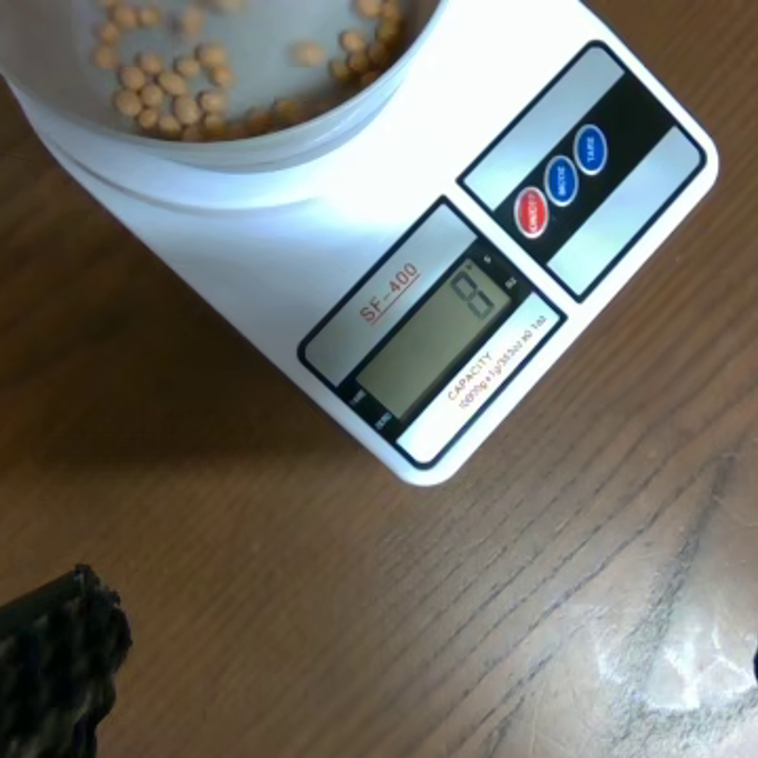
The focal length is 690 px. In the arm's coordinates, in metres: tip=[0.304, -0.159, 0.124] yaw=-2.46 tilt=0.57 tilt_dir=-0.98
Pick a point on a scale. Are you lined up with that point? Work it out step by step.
Scale: pixel (411, 262)
Spot straight below the gripper: (422, 528)
Offset right in the picture: about -0.005 m
Offset up in the picture: about 0.084 m
Picture right, in the arm's axes = (cos(yaw), sin(yaw)) = (cos(-2.46), sin(-2.46)) = (-0.777, -0.630)
Picture up, in the arm's axes = (-sin(yaw), cos(yaw)) = (0.630, -0.777)
Move = offset right * picture right + offset up * picture up = -0.005 * (-0.777, -0.630) + 0.084 * (0.630, -0.777) = (0.057, -0.062) m
Target = tip + move = (0.304, -0.159) + (0.057, -0.062) = (0.361, -0.221) m
Distance to move = sqrt(0.057^2 + (-0.062)^2) = 0.084 m
Lined up (within 0.02 m)? 0.084 >= 0.02, so no
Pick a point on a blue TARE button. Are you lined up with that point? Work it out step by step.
Blue TARE button: pixel (590, 146)
Spot straight below the gripper: (422, 528)
Offset right in the picture: about 0.052 m
Offset up in the picture: about 0.124 m
Picture right, in the arm's axes = (cos(yaw), sin(yaw)) = (cos(-2.46), sin(-2.46)) = (-0.777, -0.630)
Picture up, in the arm's axes = (-sin(yaw), cos(yaw)) = (0.630, -0.777)
Move = offset right * picture right + offset up * picture up = 0.052 * (-0.777, -0.630) + 0.124 * (0.630, -0.777) = (0.038, -0.129) m
Target = tip + move = (0.304, -0.159) + (0.038, -0.129) = (0.342, -0.288) m
Distance to move = sqrt(0.038^2 + (-0.129)^2) = 0.134 m
Lined up (within 0.02 m)? 0.134 >= 0.02, so no
